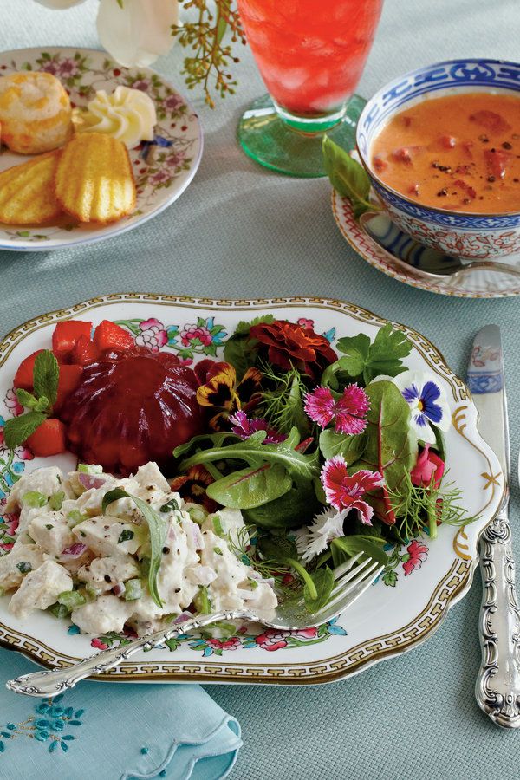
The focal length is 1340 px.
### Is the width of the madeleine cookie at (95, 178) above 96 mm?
no

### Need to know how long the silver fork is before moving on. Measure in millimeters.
Roughly 172 mm.

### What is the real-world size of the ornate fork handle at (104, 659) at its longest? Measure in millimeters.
Around 103 mm, longest side.

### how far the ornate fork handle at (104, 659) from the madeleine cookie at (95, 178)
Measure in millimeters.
About 343 mm.

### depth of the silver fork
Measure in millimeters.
Its depth is about 608 mm.

